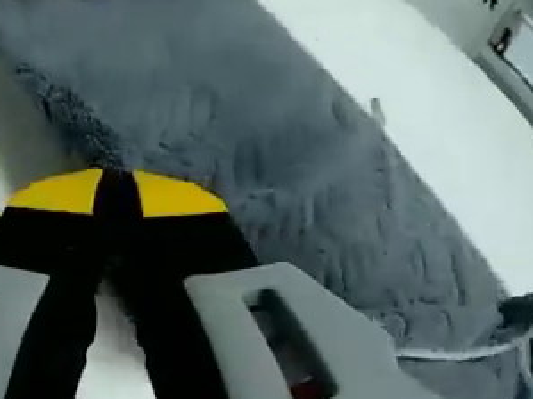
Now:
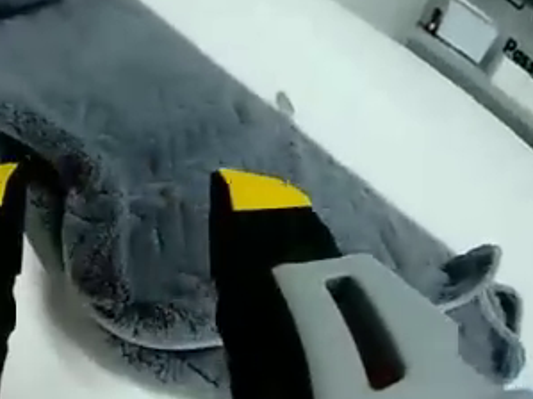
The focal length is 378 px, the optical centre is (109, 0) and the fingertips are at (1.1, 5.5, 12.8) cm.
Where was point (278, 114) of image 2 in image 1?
[372, 123]
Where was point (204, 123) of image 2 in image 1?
[303, 125]
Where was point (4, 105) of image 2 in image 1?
[86, 87]
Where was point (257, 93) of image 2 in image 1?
[353, 97]
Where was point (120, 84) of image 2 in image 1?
[221, 73]
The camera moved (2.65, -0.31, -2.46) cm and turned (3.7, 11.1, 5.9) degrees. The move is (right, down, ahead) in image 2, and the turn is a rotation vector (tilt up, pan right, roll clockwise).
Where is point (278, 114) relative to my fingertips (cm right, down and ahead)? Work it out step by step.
In image 1: (372, 123)
Lens distortion: too large to triangulate
Depth by eye ≈ 31.4 cm
Right of the camera ≈ 15.7 cm
Down from the camera ≈ 10.6 cm
From the fingertips = (right, down, depth) - fingertips = (15.7, 10.6, 31.4) - (1.1, 5.5, 12.8) = (14.6, 5.1, 18.6) cm
Between the fingers? no
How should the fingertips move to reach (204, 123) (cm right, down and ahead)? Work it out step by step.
In image 1: (303, 125)
Lens distortion: too large to triangulate
Depth by eye ≈ 27.2 cm
Right of the camera ≈ 7.3 cm
Down from the camera ≈ 9.5 cm
From the fingertips = (right, down, depth) - fingertips = (7.3, 9.5, 27.2) - (1.1, 5.5, 12.8) = (6.2, 4.0, 14.4) cm
Between the fingers? no
